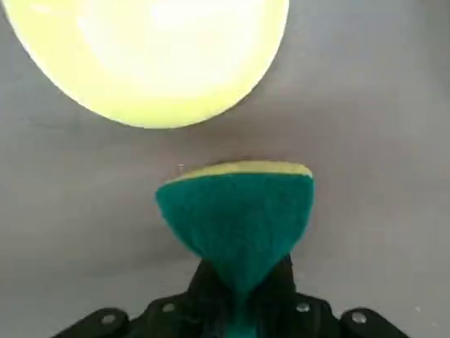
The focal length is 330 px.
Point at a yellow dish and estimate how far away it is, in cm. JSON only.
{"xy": [156, 44], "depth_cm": 17.6}
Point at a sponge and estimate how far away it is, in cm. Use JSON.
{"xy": [240, 214], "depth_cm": 12.3}
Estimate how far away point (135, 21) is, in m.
0.171
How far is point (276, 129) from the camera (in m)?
0.200
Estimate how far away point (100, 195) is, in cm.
20.3
